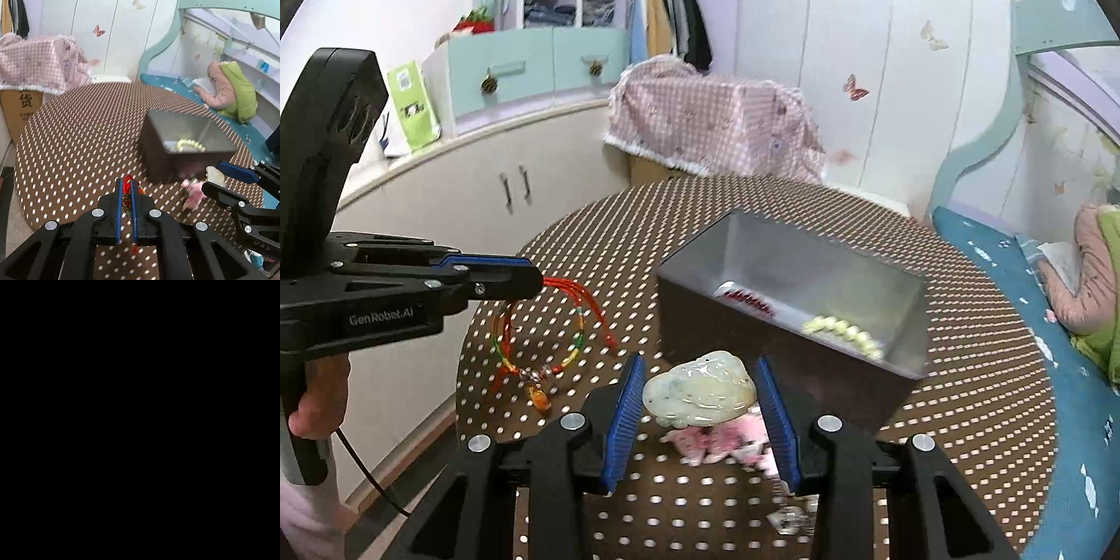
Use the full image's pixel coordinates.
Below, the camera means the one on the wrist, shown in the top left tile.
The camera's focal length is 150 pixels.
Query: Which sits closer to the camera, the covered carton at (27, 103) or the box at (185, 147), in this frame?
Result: the box
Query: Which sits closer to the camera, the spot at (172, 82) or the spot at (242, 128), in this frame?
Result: the spot at (242, 128)
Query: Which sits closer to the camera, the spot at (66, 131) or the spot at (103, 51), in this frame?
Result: the spot at (66, 131)
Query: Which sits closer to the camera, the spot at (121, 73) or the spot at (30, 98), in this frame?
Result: the spot at (30, 98)
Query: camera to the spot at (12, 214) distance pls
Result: around 0.604 meters
